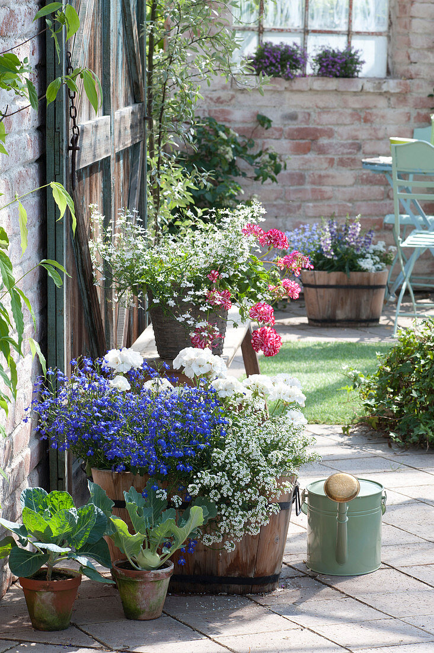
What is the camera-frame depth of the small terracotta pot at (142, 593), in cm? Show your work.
Edge pixels: (111, 569), (173, 569)
Real size across the line of sight ≈ 17.5 cm
Size in pixels = 173 − 111 = 62 px
Focal length ≈ 1580 px
Depth = focal length × real size ÷ size in pixels = 1580 × 17.5 ÷ 62 = 446.0 cm
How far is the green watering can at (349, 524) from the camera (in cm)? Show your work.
Edge pixels: (343, 472), (343, 575)
Real size across the line of sight ≈ 34.0 cm
Size in pixels = 575 − 472 = 103 px
Depth = focal length × real size ÷ size in pixels = 1580 × 34.0 ÷ 103 = 521.6 cm
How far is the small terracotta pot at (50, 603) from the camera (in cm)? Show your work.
Edge pixels: (18, 580), (81, 580)
Real size across the line of sight ≈ 17.1 cm
Size in pixels = 81 − 18 = 63 px
Depth = focal length × real size ÷ size in pixels = 1580 × 17.1 ÷ 63 = 428.9 cm
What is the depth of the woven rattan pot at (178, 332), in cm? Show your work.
Edge pixels: (149, 314), (227, 314)
Real size across the line of sight ≈ 32.6 cm
Size in pixels = 227 − 149 = 78 px
Depth = focal length × real size ÷ size in pixels = 1580 × 32.6 ÷ 78 = 660.4 cm
